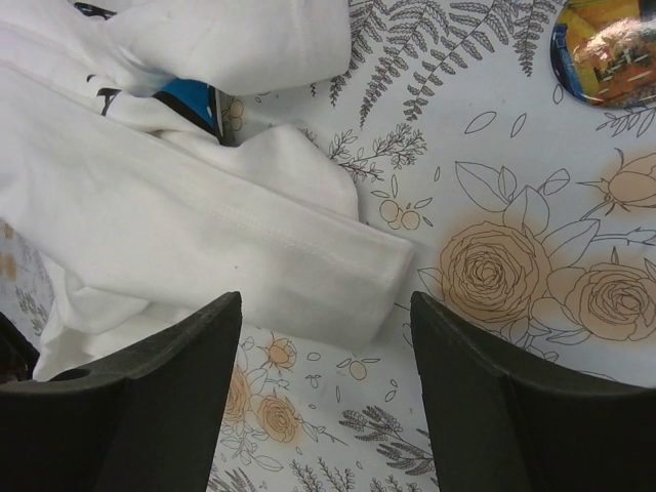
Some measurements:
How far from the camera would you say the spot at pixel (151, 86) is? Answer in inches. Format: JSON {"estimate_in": 8.0}
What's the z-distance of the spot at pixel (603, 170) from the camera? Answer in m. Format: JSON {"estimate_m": 0.131}
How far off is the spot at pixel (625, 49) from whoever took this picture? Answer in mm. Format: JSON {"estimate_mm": 121}
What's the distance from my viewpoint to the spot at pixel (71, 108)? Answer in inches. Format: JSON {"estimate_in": 8.0}
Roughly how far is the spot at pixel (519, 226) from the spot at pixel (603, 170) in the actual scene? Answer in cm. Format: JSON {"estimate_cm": 3.1}
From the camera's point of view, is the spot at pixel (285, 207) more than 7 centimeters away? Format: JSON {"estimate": true}
